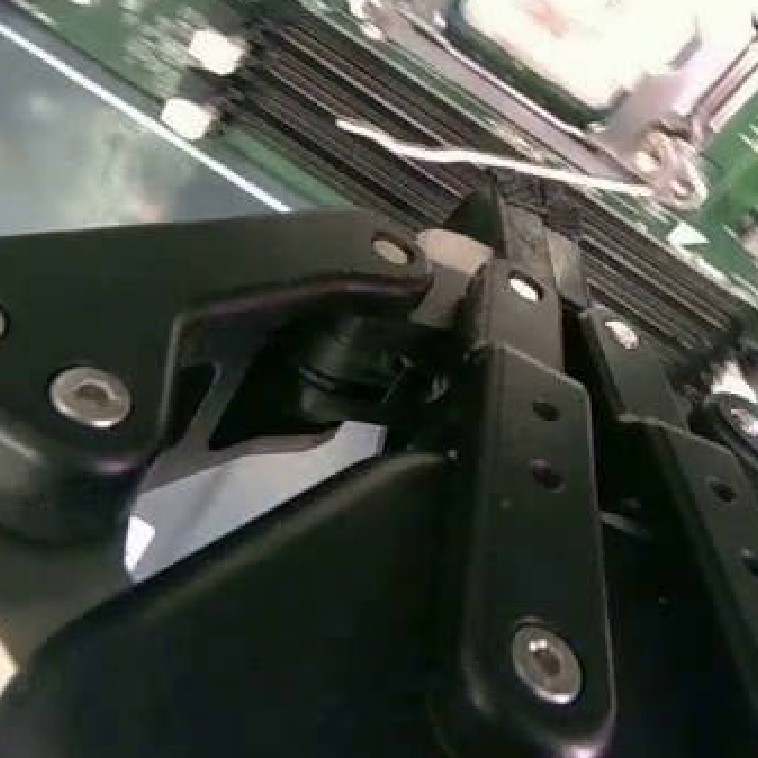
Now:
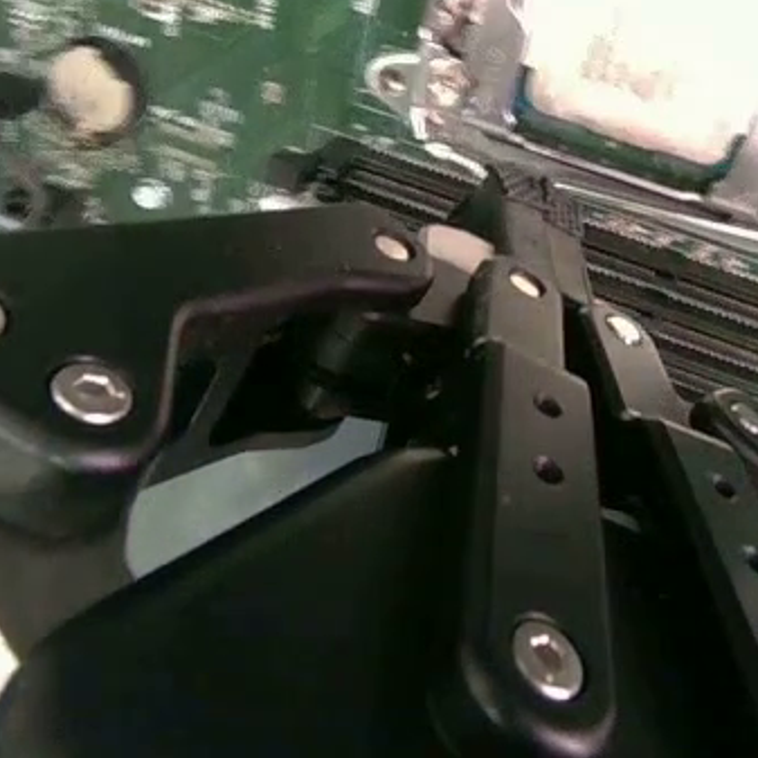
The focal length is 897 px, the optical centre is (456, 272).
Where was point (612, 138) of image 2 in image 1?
[520, 61]
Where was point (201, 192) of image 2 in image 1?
[131, 1]
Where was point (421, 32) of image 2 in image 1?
out of view
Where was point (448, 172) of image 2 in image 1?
[372, 49]
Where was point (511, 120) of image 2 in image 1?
[440, 22]
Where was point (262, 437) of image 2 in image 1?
on the gripper
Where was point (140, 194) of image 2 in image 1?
out of view
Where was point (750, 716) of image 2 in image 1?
on the gripper
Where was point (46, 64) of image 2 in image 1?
out of view
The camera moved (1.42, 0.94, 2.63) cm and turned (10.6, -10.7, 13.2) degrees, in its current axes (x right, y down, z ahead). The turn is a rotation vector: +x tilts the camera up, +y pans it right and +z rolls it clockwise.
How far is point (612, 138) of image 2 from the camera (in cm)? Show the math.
In image 1: (520, 61)
Lens distortion: small
Corrected for the turn = (520, 61) rotated by (-10.6, 10.7, -13.2) degrees = (656, 198)
Parallax in y = 198 - 138 = 60 px
Pixels from centre = 198 - 272 = -74 px
Depth = (focal length · move down - pixels from centre · move ahead) / parallax = (897 · 0.94 - (-74) · 2.63) / 60 = (843.18 - (-194.62)) / 60 = 1037.8 / 60 = 17.3 cm
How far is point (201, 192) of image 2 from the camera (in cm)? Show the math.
In image 1: (131, 1)
Lens distortion: small
Corrected for the turn = (131, 1) rotated by (-10.6, 10.7, -13.2) degrees = (286, 238)
Parallax in x = 286 - 201 = 85 px
Pixels from centre = 286 - 456 = -170 px
Depth = (focal length · move right - pixels from centre · move ahead) / parallax = (897 · 1.42 - (-170) · 2.63) / 85 = (1273.74 - (-447.1)) / 85 = 1720.84 / 85 = 20.2 cm
